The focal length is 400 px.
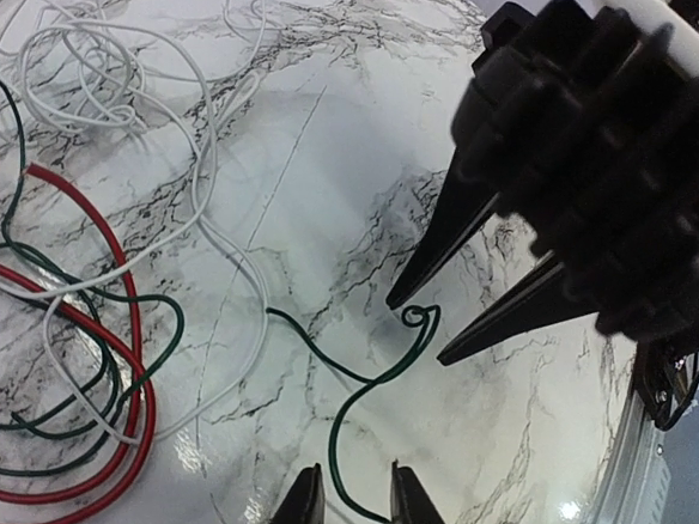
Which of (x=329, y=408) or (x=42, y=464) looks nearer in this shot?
(x=42, y=464)

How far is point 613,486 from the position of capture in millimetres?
202

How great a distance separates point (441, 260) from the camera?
132 mm

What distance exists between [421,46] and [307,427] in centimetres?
28.3

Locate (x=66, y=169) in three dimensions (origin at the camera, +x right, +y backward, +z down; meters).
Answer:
(-0.109, -0.127, -0.036)

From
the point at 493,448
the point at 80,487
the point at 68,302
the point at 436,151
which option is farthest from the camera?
the point at 436,151

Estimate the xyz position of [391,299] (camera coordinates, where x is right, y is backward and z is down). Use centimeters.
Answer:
(1.6, -15.0, 1.4)

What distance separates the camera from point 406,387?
6.29 inches

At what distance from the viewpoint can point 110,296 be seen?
4.20 inches

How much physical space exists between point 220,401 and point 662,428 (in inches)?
13.92

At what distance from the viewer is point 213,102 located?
0.171m

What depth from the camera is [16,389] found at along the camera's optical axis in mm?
93

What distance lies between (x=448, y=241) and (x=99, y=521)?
5.59 inches

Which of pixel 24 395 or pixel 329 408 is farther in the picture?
pixel 329 408

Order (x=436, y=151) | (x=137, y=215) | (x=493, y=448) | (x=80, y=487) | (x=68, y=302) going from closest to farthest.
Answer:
(x=80, y=487) < (x=68, y=302) < (x=137, y=215) < (x=493, y=448) < (x=436, y=151)

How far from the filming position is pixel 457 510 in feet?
0.482

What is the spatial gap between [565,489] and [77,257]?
259mm

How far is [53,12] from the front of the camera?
0.146 metres

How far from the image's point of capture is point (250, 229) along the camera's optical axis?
0.509 ft

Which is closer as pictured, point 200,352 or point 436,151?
point 200,352

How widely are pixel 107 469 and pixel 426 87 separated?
274 millimetres

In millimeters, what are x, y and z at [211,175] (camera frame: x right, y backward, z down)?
(-56, -156, -35)

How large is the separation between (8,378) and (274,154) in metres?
0.139
